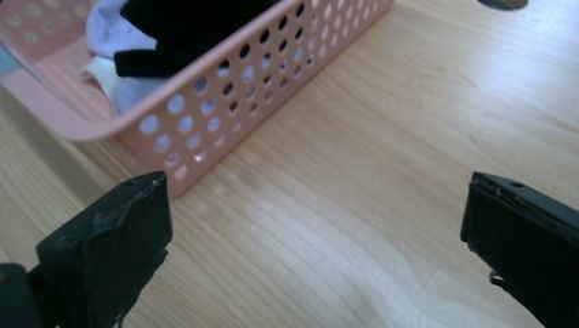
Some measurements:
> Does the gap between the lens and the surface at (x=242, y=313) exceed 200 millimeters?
no
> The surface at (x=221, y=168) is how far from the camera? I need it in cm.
19.8 centimeters
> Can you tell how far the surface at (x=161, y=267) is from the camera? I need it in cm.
16.7 centimeters
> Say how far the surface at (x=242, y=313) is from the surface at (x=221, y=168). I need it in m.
0.089 meters
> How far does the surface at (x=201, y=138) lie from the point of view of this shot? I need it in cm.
16.7 centimeters
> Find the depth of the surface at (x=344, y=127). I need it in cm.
21.2 centimeters
